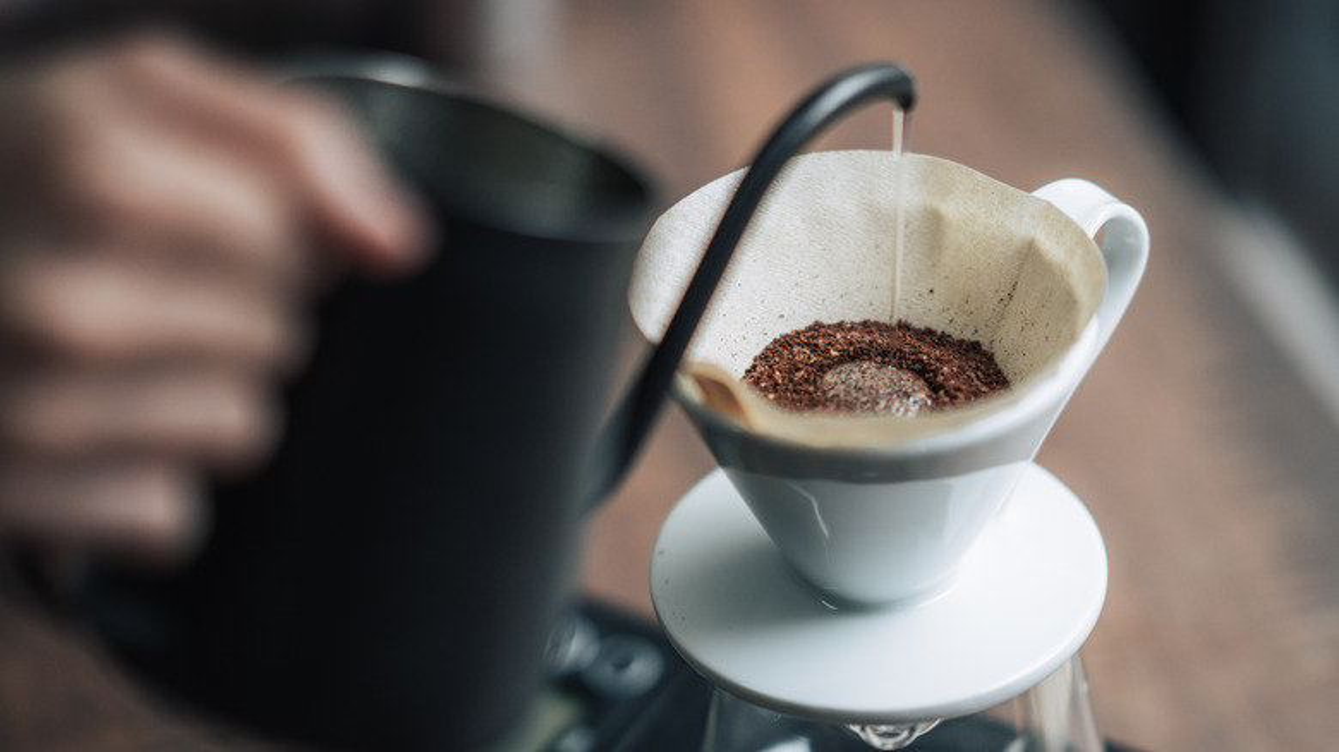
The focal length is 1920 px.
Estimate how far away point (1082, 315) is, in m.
0.428
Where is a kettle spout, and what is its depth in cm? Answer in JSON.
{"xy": [721, 251], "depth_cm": 41.8}
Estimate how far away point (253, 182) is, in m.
0.393
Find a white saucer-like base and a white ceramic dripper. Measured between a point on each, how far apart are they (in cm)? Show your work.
White saucer-like base: at (878, 644), depth ≈ 46.7 cm
White ceramic dripper: at (950, 285), depth ≈ 46.7 cm
Offset in the image plane ≈ 8.9 cm
Depth offset = 46.7 - 46.7 = 0.0 cm
Total distance = √(offset in the image plane² + depth offset²) = √(8.9² + 0.0²) = 8.9 cm
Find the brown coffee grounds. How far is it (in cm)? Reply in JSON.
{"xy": [874, 368], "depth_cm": 45.9}
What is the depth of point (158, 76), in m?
0.399
